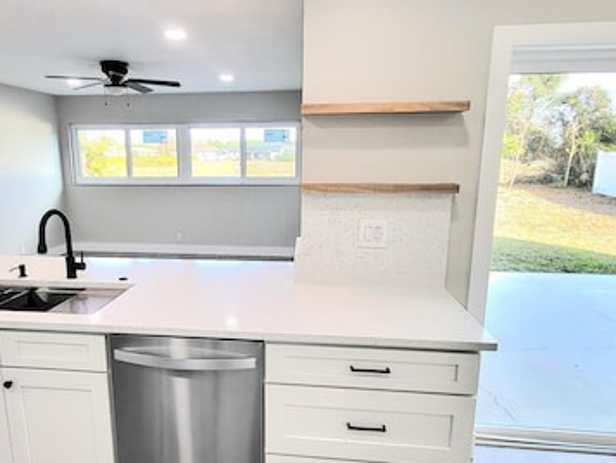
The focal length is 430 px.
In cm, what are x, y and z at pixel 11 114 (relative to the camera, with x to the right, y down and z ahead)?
(-374, -147, 504)

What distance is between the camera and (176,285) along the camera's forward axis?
184 centimetres

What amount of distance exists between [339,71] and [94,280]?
1.39 m

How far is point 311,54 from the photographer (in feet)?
5.70

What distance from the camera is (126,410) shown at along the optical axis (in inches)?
58.0

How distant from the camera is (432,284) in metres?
1.91

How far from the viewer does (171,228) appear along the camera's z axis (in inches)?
247

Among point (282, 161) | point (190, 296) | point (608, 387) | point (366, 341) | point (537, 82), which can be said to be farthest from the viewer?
point (282, 161)

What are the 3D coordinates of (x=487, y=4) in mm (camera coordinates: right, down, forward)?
(657, -850, 1736)

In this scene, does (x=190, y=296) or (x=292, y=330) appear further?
(x=190, y=296)

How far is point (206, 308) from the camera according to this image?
5.13ft

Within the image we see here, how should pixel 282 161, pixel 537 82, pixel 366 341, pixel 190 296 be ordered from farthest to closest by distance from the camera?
pixel 282 161 > pixel 537 82 > pixel 190 296 > pixel 366 341

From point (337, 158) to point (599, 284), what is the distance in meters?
1.44

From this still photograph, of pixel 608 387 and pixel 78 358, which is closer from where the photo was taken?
pixel 78 358

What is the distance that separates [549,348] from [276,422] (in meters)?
1.68

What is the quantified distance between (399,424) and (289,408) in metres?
0.36

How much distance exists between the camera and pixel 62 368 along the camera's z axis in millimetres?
1424

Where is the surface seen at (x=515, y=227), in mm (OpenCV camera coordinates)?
(947, -17, 2152)

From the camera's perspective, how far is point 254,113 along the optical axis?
19.8 ft

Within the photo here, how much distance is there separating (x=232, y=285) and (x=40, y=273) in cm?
97

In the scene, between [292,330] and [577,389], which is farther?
[577,389]

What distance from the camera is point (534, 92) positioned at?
6.66 ft

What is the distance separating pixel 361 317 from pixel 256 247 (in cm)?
482
